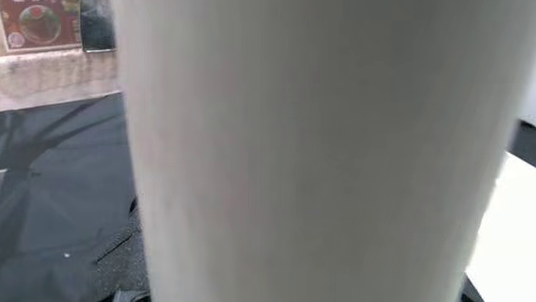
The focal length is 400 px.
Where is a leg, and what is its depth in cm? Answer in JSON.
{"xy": [302, 120], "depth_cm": 4.6}
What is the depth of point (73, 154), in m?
0.455
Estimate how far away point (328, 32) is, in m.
0.042
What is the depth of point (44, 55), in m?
0.844
